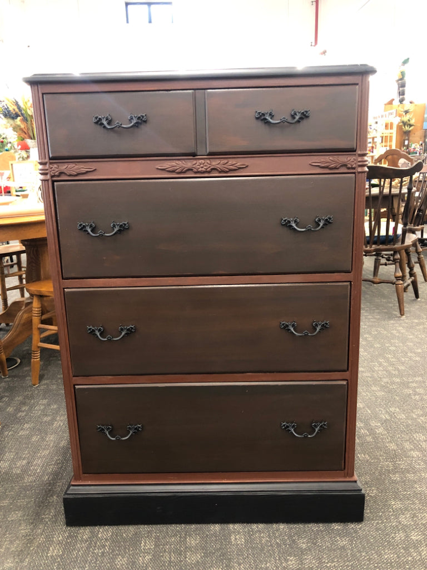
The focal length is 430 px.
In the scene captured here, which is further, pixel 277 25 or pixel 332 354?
pixel 277 25

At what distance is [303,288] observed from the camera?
1167 millimetres

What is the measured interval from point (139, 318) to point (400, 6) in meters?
6.78

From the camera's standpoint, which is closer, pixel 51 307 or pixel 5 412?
pixel 5 412

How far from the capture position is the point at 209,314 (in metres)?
1.19

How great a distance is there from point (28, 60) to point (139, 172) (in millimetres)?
7957

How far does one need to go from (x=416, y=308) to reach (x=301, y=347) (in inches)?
93.1

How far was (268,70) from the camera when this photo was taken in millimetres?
1034

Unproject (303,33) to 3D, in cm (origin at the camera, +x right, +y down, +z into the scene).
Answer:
(161, -447, 769)

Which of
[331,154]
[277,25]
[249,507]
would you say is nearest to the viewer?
[331,154]

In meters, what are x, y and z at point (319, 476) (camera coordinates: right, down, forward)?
(0.32, 0.58, 1.30)

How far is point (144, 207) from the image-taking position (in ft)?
3.69

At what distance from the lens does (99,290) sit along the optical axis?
117cm

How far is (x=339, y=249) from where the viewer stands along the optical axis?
1.14m

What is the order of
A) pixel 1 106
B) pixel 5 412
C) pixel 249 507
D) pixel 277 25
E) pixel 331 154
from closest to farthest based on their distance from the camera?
pixel 331 154
pixel 249 507
pixel 5 412
pixel 1 106
pixel 277 25

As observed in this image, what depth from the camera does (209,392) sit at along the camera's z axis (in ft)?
4.08

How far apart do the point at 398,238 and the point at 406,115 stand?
290 centimetres

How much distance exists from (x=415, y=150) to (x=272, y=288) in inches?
208

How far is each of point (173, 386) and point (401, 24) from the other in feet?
22.1

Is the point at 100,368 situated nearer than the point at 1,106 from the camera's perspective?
Yes

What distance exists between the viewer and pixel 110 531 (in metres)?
1.29

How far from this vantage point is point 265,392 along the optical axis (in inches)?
48.9

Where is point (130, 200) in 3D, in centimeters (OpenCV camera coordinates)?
(-21, -22, 112)
